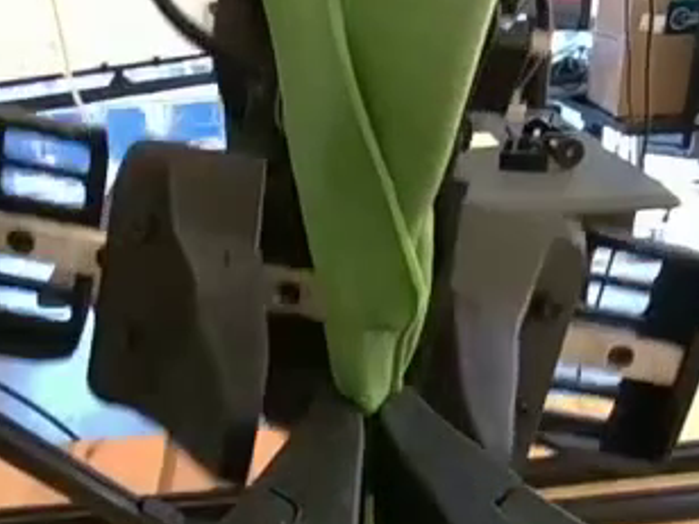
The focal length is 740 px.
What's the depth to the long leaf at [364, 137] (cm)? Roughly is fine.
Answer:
10 cm
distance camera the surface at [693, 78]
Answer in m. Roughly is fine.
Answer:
2.09 m
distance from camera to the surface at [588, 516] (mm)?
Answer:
588 mm
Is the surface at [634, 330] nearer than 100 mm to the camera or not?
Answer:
No
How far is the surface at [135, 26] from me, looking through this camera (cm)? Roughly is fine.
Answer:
265 cm
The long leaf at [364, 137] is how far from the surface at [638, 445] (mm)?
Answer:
132 mm
